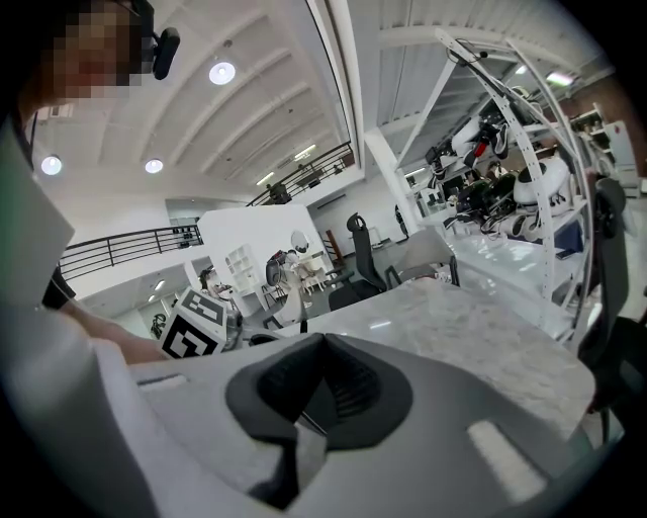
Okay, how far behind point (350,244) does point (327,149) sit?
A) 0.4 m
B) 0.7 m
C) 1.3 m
C
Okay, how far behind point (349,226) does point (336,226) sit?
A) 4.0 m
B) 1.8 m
A
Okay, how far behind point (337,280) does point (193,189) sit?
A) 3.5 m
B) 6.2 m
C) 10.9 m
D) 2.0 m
A
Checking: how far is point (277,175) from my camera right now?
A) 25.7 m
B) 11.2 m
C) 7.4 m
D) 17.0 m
C
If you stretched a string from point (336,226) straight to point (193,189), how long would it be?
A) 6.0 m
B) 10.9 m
A
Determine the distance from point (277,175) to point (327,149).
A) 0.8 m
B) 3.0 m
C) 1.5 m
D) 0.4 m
B
